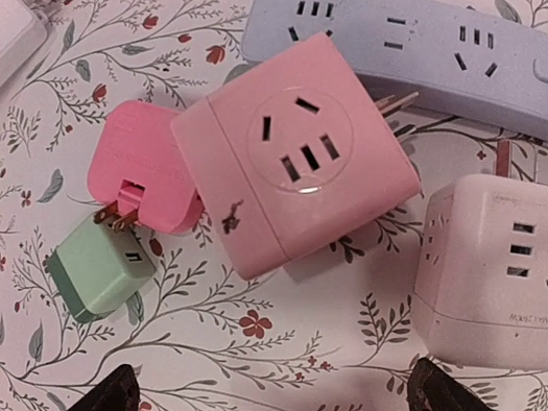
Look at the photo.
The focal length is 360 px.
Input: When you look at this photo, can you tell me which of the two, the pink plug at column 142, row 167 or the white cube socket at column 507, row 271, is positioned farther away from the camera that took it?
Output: The pink plug.
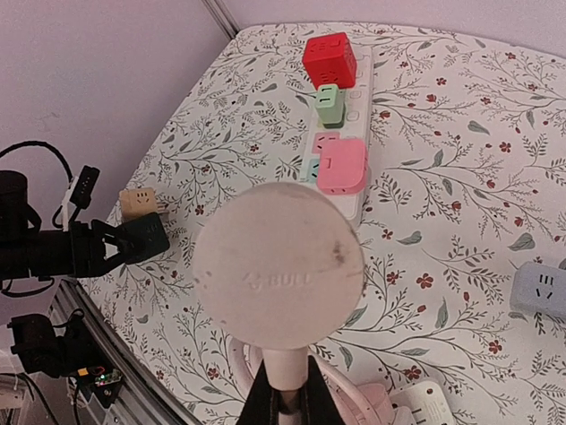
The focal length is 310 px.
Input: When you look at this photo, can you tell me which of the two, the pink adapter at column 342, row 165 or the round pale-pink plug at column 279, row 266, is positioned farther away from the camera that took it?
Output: The pink adapter.
